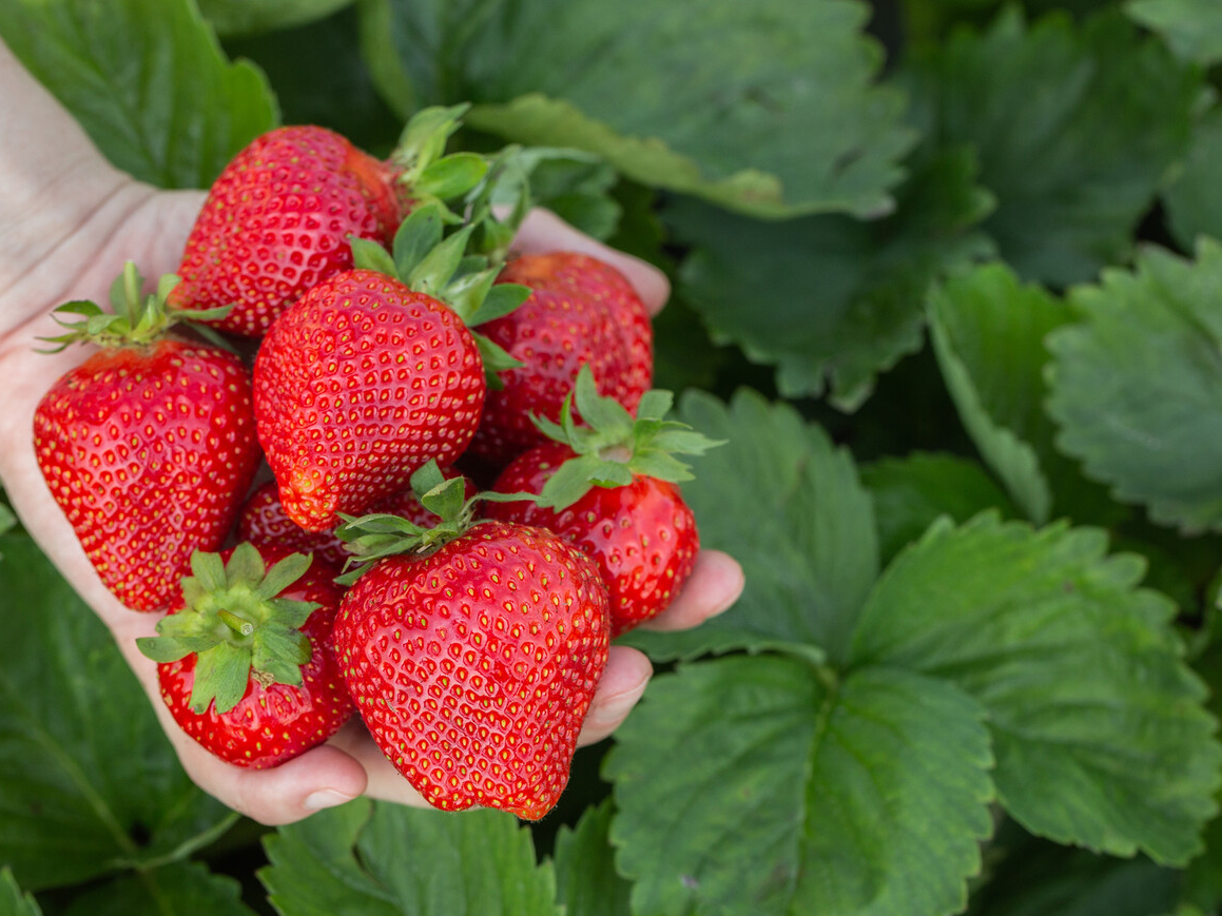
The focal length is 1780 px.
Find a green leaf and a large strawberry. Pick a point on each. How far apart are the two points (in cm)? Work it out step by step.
Green leaf: at (801, 813), depth ~ 42.3 cm
Large strawberry: at (476, 657), depth ~ 33.7 cm
Offset across the image ~ 8.7 cm
Depth offset = 42.3 - 33.7 = 8.6 cm
Distance = sqrt(offset across the image**2 + depth offset**2) = sqrt(8.7**2 + 8.6**2) = 12.2 cm
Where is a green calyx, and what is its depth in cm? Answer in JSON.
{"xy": [408, 533], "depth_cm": 35.2}
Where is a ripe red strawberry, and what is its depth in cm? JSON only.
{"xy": [144, 443], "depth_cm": 35.6}
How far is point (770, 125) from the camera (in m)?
0.52
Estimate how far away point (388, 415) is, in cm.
35.2
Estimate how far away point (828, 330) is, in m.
0.53
